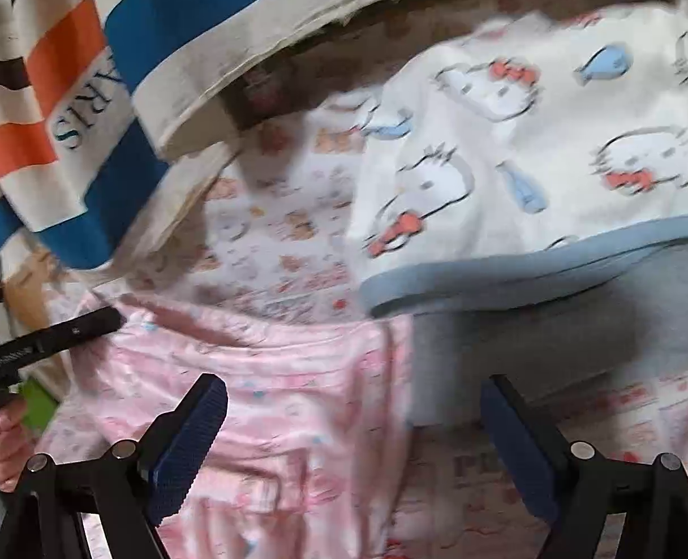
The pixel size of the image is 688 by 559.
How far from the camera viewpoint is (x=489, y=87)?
117 millimetres

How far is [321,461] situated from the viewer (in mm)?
167

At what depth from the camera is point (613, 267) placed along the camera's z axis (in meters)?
0.108

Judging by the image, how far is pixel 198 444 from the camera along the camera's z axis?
85 millimetres

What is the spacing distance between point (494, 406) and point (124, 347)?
24.7cm

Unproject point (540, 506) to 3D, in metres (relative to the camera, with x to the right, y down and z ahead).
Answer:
(0.046, 0.054, 0.060)

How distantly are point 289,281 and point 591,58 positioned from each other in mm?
313

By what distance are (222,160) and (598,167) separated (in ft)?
0.959

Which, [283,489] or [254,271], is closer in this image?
[283,489]

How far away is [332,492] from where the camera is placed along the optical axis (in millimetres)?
147

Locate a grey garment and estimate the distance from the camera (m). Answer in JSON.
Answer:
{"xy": [606, 312], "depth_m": 0.109}

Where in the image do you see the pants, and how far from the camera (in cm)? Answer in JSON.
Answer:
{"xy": [285, 408], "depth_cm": 20.9}

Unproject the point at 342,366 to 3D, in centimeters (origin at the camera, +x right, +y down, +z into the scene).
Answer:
(-0.1, 5.6, 21.7)

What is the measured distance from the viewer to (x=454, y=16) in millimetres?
274

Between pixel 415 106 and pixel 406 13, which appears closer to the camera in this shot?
pixel 415 106

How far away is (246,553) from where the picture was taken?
0.133 meters

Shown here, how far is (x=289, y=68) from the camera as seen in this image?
0.301 m

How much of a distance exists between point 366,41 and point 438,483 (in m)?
0.389
